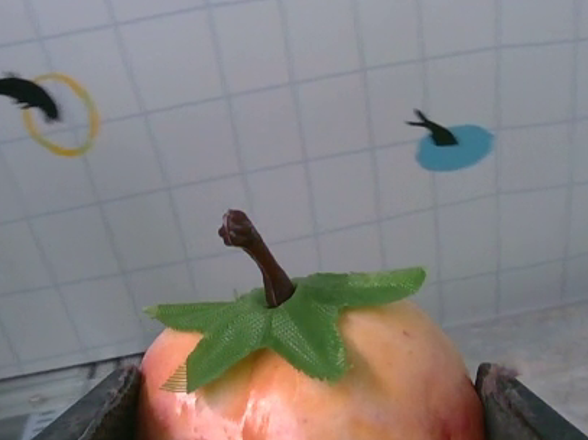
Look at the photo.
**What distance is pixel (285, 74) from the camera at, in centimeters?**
Depth: 53.3 cm.

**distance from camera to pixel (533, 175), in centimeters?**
61.7 cm.

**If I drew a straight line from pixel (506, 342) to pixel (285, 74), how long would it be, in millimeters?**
Roughly 361 mm.

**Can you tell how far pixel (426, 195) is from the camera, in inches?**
It's about 24.1 in away.

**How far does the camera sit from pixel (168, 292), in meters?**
0.628 m from the camera.

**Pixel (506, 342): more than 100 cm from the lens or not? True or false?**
false

